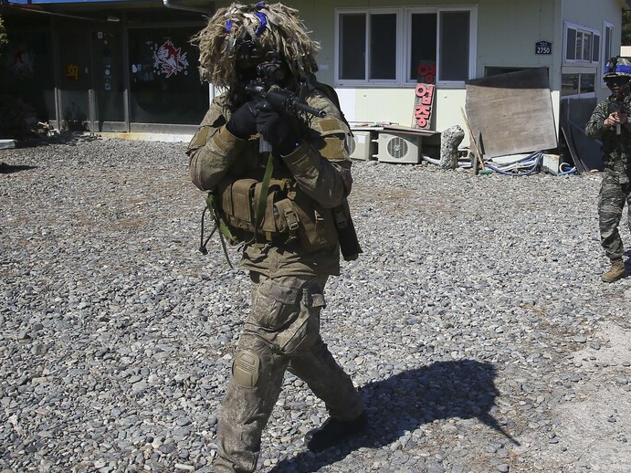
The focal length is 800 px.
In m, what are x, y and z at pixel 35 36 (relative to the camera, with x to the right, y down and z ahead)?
(-5.74, -4.09, 16.66)

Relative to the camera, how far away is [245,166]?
124 inches

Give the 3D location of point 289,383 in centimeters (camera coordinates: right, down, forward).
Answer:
(-14, 76, 416)

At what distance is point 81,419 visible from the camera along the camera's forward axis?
3795 millimetres

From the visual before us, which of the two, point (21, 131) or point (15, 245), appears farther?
point (21, 131)

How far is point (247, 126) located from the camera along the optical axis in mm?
2884

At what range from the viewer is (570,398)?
3999mm

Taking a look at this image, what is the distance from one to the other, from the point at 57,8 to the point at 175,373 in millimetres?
13044

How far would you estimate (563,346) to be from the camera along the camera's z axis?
15.5 ft

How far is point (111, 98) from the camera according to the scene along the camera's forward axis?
16.1m

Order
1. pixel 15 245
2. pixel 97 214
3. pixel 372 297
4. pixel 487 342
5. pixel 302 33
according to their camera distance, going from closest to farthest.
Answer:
pixel 302 33 < pixel 487 342 < pixel 372 297 < pixel 15 245 < pixel 97 214

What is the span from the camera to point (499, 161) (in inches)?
472

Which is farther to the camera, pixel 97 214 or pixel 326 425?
pixel 97 214

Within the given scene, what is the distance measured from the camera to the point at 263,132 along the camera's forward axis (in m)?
2.77

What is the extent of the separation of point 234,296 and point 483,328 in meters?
1.75

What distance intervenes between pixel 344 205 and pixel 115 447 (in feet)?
4.88

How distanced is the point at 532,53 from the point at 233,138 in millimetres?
10013

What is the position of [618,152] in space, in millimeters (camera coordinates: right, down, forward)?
(2345, -646, 6144)

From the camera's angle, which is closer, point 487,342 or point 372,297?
point 487,342

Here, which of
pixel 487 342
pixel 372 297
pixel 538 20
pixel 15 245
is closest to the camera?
pixel 487 342

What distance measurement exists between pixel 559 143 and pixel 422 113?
2.16m

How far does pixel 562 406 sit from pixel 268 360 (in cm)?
169

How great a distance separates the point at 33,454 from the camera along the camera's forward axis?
3481mm
